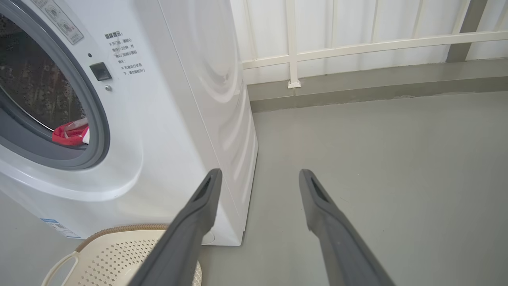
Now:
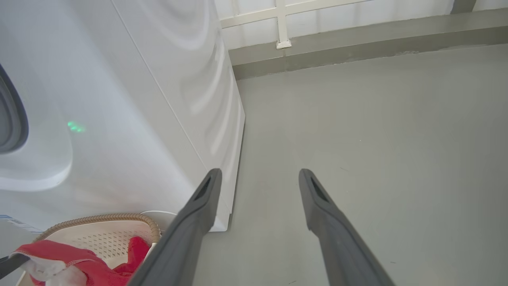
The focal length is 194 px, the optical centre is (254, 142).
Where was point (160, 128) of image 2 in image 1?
[206, 161]
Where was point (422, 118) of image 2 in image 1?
[415, 157]
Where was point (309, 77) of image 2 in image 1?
[316, 114]
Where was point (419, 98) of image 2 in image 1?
[413, 139]
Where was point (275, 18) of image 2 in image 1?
[288, 63]
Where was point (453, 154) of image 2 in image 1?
[440, 191]
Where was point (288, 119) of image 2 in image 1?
[296, 151]
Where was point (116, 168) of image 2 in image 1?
[166, 187]
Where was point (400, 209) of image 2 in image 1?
[390, 236]
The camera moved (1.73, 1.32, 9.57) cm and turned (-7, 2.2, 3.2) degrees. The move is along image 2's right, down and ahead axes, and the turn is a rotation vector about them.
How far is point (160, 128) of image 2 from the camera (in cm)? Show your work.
Match in image 1: (206, 161)
Lens distortion: small
With the camera's turn undone = (206, 161) rotated by (7, -2.2, -3.2) degrees = (199, 140)
Disparity in x = 199 - 160 = 39 px
Pixels from centre = 199 - 254 = -55 px
Depth = (focal length × move right - pixels from centre × move ahead) / disparity = (194 × 1.73 - (-55) × 9.57) / 39 = (335.62 - (-526.35)) / 39 = 861.97 / 39 = 22.1 cm
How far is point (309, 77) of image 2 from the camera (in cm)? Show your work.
Match in image 1: (316, 114)
Lens distortion: small
With the camera's turn undone = (316, 114) rotated by (7, -2.2, -3.2) degrees = (307, 86)
Disparity in y = 86 - 77 = 9 px, too small to triangulate
Depth ≈ 80.8 cm
